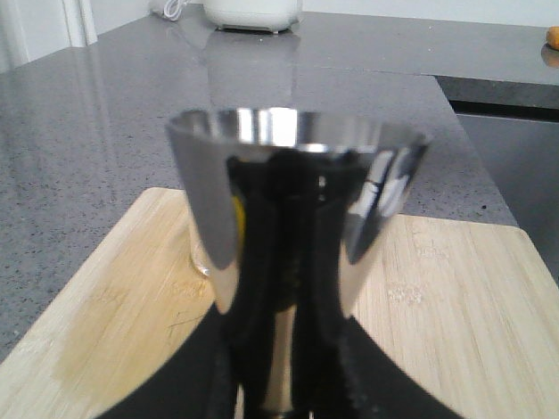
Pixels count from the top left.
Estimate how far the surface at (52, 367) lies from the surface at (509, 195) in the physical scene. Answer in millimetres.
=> That's roughly 821 mm.
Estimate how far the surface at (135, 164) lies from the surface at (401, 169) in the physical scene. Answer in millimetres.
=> That's roughly 278 mm.
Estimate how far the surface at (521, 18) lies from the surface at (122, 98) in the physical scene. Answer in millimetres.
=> That's roughly 1123 mm.
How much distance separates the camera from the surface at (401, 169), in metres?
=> Maybe 0.217 m.
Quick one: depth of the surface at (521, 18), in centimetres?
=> Approximately 118.6 cm.
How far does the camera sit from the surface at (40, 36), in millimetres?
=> 700 mm or so.
